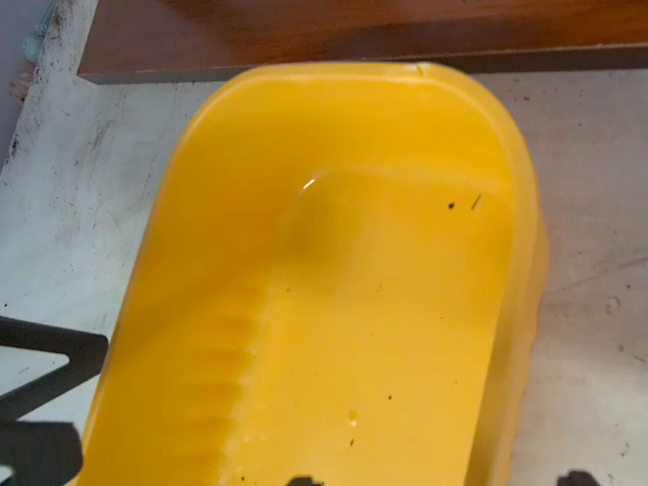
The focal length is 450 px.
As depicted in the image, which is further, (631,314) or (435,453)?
(435,453)

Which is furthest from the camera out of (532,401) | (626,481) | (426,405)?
(426,405)

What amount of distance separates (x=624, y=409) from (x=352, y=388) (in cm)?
11.2

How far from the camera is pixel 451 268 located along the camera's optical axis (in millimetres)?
184

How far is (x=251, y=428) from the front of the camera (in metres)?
0.234

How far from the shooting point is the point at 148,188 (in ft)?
1.171

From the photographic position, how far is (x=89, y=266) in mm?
387

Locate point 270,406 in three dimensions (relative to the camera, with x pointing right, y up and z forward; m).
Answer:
(-0.023, -0.074, 0.234)

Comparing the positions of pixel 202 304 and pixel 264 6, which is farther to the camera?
pixel 264 6

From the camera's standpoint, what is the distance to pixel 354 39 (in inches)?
9.09

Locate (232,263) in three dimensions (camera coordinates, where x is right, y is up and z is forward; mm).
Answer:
(-39, -9, 229)

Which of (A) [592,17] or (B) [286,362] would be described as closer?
(A) [592,17]

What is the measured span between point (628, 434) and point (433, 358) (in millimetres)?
76

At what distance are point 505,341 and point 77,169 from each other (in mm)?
412

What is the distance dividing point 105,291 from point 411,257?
24.9cm

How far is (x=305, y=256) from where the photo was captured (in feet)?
0.780

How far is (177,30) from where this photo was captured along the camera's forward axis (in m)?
0.341

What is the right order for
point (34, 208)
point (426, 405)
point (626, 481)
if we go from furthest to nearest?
point (34, 208) → point (426, 405) → point (626, 481)

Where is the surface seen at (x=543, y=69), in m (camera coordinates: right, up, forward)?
(0.091, 0.068, 0.174)

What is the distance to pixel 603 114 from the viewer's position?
0.157 meters

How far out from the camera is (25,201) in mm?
483

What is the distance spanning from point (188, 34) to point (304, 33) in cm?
10.9
